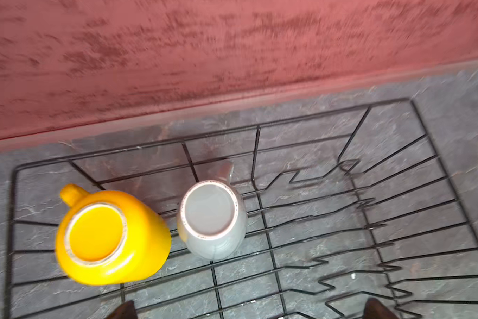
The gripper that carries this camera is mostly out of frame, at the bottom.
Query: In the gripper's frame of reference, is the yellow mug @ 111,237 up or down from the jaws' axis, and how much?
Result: down: 48 mm
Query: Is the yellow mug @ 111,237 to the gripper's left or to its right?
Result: left
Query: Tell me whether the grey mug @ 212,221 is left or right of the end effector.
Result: left
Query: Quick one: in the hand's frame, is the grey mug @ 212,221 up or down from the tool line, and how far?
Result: down: 41 mm
